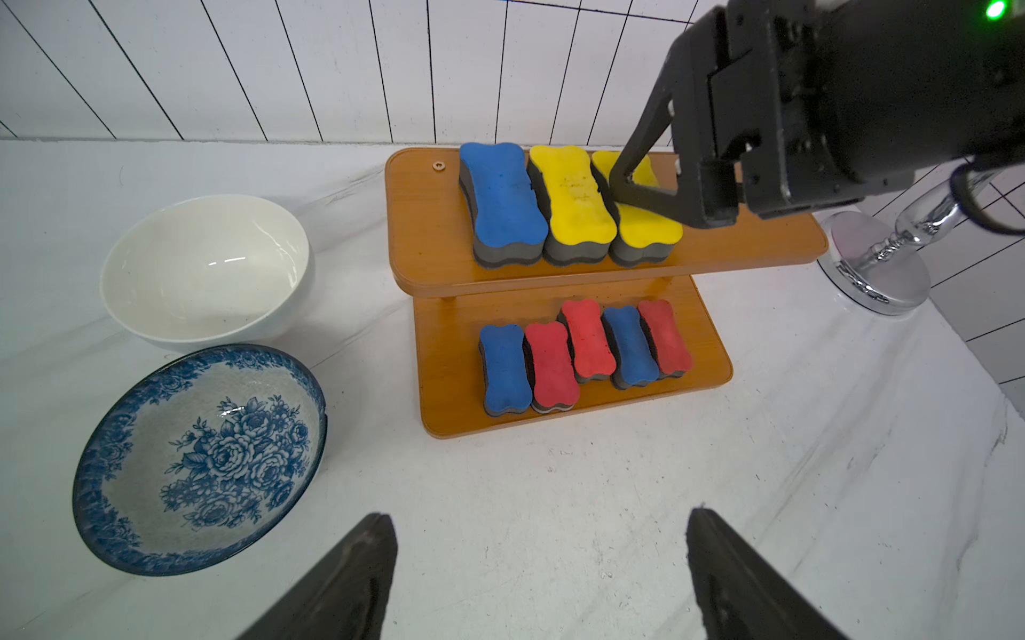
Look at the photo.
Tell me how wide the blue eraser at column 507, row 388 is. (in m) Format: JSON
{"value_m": 0.033}

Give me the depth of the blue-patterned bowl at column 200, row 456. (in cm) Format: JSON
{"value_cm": 23.5}

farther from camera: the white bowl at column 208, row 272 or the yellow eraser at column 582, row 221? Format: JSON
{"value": "white bowl"}

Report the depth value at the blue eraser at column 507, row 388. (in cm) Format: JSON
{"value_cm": 27.9}

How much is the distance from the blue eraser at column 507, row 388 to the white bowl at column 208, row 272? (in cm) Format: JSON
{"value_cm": 25.2}

